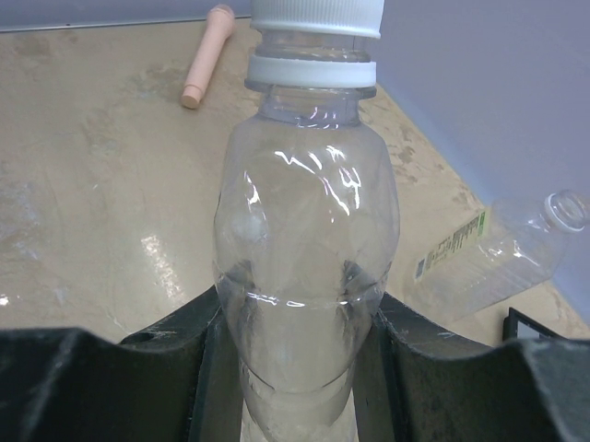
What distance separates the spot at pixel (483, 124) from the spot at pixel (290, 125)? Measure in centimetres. 65.4 centimetres
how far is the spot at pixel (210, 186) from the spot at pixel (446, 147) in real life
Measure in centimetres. 45.7 centimetres
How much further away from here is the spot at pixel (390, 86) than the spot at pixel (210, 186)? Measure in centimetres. 25.3 centimetres
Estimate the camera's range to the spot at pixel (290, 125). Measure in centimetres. 8.0 centimetres
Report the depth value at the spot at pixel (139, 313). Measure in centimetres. 37.7 centimetres
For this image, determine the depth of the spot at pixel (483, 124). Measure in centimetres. 62.9 centimetres
